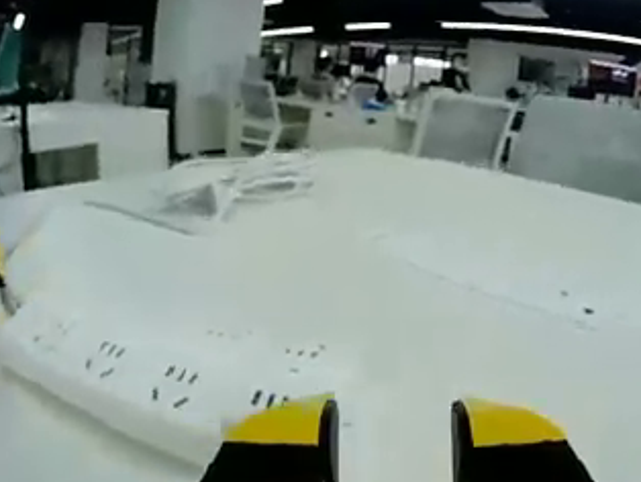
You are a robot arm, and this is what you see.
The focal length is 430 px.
> What distance separates the white power strip at <166, 378> from the camera? Answer in cm.
20 centimeters.
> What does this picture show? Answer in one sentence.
A gripper with yellow and black fingers is held over a white surface in an office, with a white object with groups of dark slots nearby and chairs and desks in the background.
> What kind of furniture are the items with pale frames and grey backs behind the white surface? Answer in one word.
Chairs
> Along the viewing direction, how far away is the desk at <605, 403>? Answer in cm.
20 centimeters.
